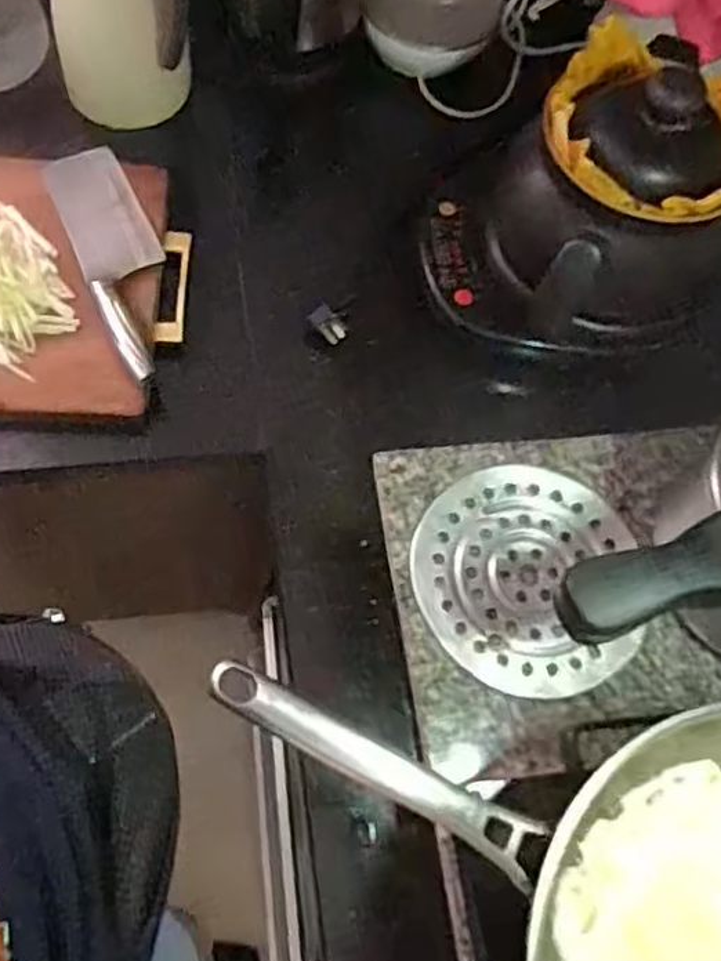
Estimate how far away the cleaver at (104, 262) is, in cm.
77.4
